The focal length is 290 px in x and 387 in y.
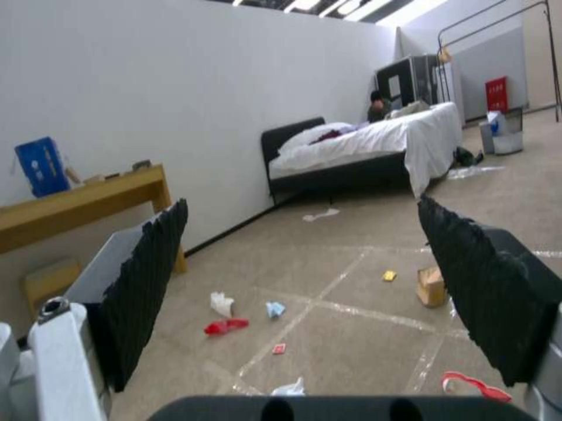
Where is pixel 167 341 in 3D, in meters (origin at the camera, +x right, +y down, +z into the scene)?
(-0.632, 0.548, 1.574)

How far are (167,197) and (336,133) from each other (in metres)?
2.165

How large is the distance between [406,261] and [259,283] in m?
0.911

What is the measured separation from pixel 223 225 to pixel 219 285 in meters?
1.339

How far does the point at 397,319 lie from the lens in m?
1.154

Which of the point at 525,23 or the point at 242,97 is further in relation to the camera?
the point at 525,23

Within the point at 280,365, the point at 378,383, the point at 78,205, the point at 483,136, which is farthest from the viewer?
the point at 483,136

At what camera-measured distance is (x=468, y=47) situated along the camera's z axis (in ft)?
18.753

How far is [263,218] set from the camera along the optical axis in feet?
12.121

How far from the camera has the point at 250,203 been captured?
3667 mm

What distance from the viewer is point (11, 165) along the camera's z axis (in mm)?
2175

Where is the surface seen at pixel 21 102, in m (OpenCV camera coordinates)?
(-2.042, -0.637, 2.239)

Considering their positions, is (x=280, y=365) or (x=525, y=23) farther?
(x=525, y=23)

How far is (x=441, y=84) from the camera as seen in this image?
17.250ft

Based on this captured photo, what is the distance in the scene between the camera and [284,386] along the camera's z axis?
3.251ft

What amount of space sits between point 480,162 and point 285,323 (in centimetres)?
266.7

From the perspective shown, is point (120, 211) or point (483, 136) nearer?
point (120, 211)

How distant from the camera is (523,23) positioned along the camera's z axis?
5093 mm

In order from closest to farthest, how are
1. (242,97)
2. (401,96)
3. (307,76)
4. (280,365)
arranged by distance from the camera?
(280,365), (242,97), (307,76), (401,96)

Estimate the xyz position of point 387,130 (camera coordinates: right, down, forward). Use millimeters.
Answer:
(996, -560, 2656)

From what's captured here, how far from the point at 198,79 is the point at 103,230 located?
1.594 metres

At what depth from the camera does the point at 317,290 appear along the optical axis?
1.577 meters

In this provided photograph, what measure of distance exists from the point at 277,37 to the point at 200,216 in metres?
2.353
